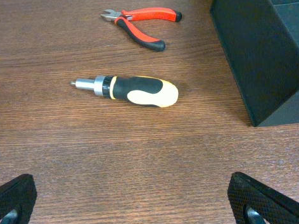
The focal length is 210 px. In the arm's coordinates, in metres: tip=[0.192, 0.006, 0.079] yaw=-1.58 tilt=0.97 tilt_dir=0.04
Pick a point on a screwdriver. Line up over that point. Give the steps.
Screwdriver: at (129, 90)
Where the gripper would land: (139, 204)
Gap right in the image ≈ -0.008 m
Gap up in the image ≈ 0.100 m
Image right, in the arm's axes = (cos(yaw), sin(yaw)) = (cos(-1.58), sin(-1.58)) = (-0.009, -1.000)
Image up, in the arm's axes = (-sin(yaw), cos(yaw)) = (1.000, -0.009)
Move = gap right × image right + gap up × image up = -0.008 × (-0.009, -1.000) + 0.100 × (1.000, -0.009) = (0.100, 0.007) m
New position = tip + move = (0.192, 0.006) + (0.100, 0.007) = (0.292, 0.013) m
Distance to move = √(0.100² + 0.007²) = 0.100 m
Lined up to begin with (within 0.02 m)? 0.100 ≥ 0.02, so no
